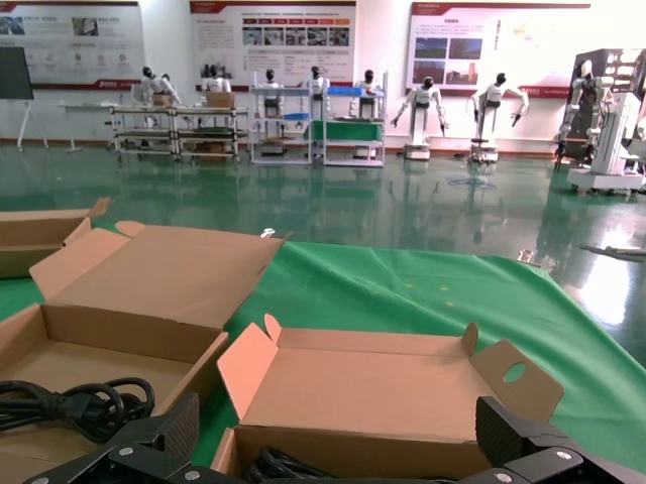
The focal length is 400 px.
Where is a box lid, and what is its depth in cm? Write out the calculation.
Position in the image: (192, 276)
Edges: (47, 258), (256, 284)
Size in the image = sqrt((256 - 47)**2 + (284 - 258)**2) = 211 px
Real size ~ 28.4 cm
Distance from the camera = focal length * real size / size in the image = 400 * 28.4 / 211 = 53.8 cm
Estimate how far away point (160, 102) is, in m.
5.963
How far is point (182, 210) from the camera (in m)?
3.764
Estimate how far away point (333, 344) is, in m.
0.500
